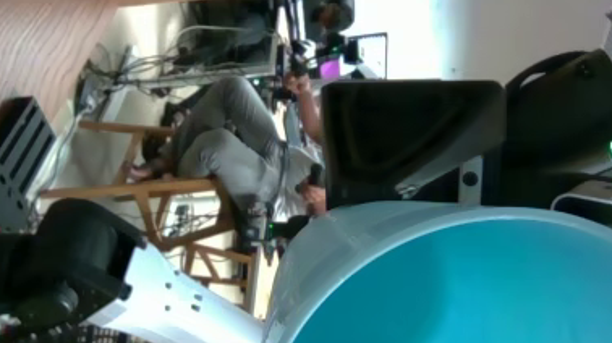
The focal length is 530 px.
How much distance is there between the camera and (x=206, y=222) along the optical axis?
2.327m

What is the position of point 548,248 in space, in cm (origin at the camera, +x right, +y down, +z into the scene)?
(4.7, 1.5, 10.8)

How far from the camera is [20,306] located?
35.6 cm

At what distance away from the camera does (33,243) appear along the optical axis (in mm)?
363

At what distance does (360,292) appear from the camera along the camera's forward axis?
13.7 centimetres

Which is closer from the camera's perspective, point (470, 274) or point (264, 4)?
point (470, 274)

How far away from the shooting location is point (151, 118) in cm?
298.5

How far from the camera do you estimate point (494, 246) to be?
0.393ft

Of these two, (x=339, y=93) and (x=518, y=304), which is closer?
(x=518, y=304)

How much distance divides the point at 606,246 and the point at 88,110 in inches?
99.42

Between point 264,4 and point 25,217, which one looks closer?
point 25,217

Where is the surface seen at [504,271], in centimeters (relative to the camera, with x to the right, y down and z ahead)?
(4.4, 2.3, 12.3)

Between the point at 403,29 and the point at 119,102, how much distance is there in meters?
2.036

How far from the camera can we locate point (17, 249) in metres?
0.368

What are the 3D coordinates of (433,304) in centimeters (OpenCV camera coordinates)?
(3.2, 3.5, 13.8)

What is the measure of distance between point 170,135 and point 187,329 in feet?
6.045

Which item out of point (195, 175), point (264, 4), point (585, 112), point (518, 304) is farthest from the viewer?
point (264, 4)

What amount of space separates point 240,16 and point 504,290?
348.0cm

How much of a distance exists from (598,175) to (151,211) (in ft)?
6.593

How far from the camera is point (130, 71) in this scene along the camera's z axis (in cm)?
283.9

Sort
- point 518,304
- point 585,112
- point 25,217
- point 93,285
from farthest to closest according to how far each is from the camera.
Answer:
point 25,217 > point 93,285 > point 585,112 > point 518,304

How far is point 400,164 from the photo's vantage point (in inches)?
6.47

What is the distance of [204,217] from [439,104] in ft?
7.245
